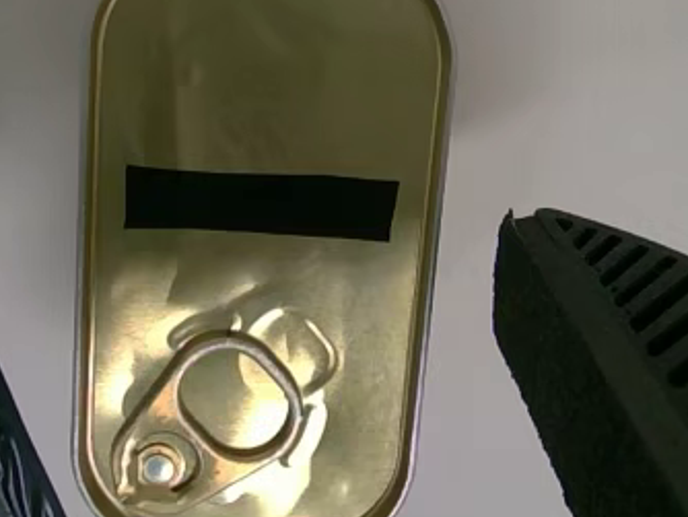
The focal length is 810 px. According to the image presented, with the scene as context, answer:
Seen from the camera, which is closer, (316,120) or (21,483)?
(316,120)

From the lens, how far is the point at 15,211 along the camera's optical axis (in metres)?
0.169

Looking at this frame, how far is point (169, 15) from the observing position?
0.393 feet

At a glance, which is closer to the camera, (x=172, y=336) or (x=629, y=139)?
(x=172, y=336)

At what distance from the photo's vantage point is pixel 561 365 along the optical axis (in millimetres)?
96

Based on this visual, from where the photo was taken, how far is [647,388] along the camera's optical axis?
3.21 inches

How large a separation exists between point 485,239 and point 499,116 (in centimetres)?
2.8

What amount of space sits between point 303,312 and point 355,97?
36 mm

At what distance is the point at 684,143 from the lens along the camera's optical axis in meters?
0.184

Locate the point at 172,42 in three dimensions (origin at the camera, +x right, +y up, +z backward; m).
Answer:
(-0.027, 0.033, -0.121)

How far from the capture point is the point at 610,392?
83 millimetres

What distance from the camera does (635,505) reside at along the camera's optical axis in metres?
0.078

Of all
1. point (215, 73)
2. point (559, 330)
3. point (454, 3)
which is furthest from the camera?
point (454, 3)

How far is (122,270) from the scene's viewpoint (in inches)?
5.13

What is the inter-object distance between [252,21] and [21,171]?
0.242 feet

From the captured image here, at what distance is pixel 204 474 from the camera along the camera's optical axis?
139mm

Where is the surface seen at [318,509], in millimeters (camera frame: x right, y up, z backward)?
(-5, -43, -142)

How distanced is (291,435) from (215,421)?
0.043ft

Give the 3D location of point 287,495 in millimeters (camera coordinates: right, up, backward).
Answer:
(-10, -40, -141)

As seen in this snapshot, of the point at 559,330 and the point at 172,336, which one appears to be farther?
the point at 172,336

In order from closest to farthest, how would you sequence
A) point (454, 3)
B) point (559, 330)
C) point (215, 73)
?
point (559, 330) < point (215, 73) < point (454, 3)

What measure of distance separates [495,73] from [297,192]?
67mm
